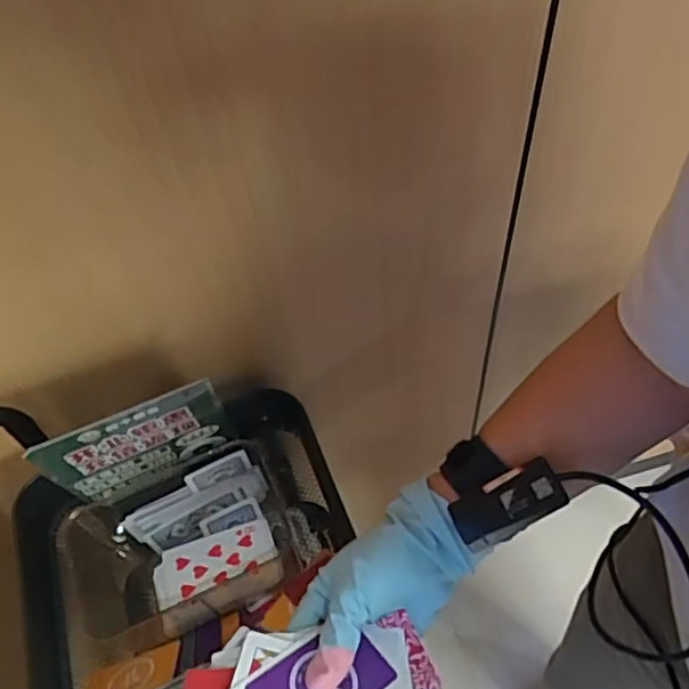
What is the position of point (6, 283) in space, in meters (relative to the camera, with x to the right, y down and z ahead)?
(-0.273, -0.049, 0.532)

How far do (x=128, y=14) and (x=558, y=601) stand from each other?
3.231ft

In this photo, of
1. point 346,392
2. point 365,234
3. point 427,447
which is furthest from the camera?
point 427,447

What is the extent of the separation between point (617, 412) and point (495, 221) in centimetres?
24.6

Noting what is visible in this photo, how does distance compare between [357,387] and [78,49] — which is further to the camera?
[357,387]

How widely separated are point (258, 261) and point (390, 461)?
473 mm

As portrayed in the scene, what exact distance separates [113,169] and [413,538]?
32.7cm

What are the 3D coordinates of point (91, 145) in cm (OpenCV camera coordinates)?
(-16.9, -13.3, 44.2)

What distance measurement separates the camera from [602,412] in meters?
0.421

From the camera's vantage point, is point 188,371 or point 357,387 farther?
point 357,387

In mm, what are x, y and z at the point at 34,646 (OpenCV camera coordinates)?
(-266, 259, 568)

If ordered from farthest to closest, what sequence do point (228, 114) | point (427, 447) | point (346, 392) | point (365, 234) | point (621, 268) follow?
point (427, 447)
point (346, 392)
point (621, 268)
point (365, 234)
point (228, 114)

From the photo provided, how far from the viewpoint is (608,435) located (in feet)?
1.394

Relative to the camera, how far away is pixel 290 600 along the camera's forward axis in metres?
0.606

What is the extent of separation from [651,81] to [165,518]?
558 millimetres

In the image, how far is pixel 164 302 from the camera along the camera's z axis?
0.592 m

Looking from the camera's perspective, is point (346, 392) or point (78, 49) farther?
point (346, 392)

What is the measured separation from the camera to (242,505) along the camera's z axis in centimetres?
65.1

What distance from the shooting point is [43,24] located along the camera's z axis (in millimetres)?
370

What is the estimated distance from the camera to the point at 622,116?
0.538m

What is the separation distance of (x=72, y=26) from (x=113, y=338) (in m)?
0.299

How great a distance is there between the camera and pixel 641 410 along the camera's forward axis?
41.7 cm

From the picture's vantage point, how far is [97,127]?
1.409ft
